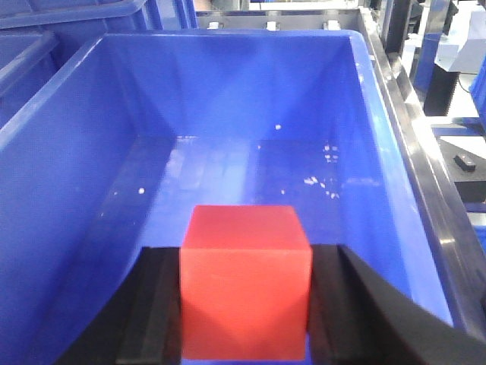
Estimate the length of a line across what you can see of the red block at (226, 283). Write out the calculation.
True size ≈ 3.6 cm
Opposite edges: (180, 283), (310, 283)
Size in the image = 310 - 180 = 130 px
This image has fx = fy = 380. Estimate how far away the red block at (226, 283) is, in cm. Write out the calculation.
Distance = focal length * true size / size in the image = 380 * 3.6 / 130 = 10.5 cm
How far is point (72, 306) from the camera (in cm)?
39.8
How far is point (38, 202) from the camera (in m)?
0.379
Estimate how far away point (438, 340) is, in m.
0.073
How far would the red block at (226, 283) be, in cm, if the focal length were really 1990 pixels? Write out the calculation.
Distance = focal length * true size / size in the image = 1990 * 3.6 / 130 = 55.1 cm
